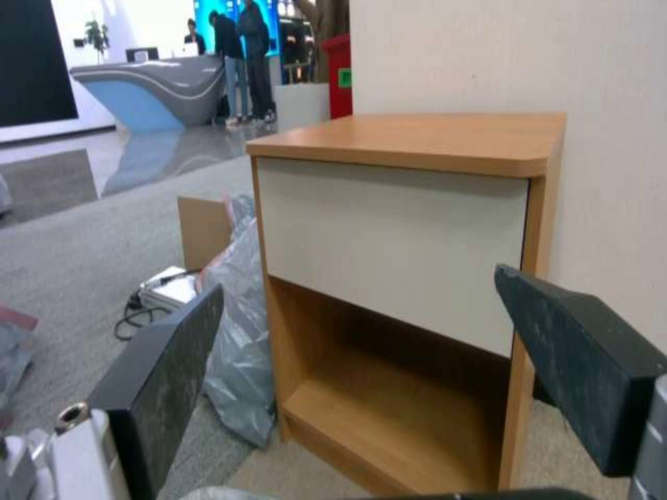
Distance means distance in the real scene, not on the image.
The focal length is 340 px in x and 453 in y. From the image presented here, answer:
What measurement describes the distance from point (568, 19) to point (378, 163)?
0.417m

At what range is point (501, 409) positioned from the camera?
23.98 inches

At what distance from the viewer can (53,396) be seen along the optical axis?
804mm

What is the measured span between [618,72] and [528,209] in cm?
36.8

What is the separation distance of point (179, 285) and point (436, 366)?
860mm

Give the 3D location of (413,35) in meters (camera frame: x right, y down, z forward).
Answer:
(0.159, -0.327, 0.676)

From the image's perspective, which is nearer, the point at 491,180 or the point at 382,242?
the point at 491,180

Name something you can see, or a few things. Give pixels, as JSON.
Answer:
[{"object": "curved reception desk", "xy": [150, 84]}]

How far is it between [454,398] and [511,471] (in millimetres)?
208

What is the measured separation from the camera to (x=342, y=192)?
44.3cm

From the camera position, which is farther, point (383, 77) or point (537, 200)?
point (383, 77)

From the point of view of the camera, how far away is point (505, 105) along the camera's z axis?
61.7 cm

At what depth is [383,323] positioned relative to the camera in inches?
32.58

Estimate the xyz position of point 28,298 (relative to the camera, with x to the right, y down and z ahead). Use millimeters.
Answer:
(-1125, 127, 1229)

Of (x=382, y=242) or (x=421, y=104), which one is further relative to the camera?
(x=421, y=104)

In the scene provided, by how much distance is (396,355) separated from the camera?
0.737 meters

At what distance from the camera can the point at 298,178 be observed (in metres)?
0.480

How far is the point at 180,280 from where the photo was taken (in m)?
1.164
